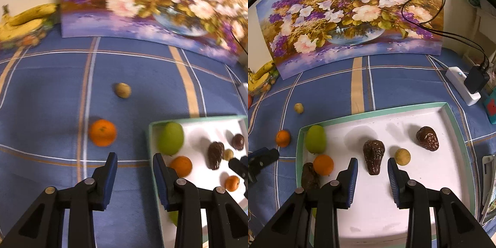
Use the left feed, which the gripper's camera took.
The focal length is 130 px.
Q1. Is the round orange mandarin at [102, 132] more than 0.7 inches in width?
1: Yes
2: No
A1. 1

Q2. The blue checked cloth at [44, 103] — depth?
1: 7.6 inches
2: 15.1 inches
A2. 1

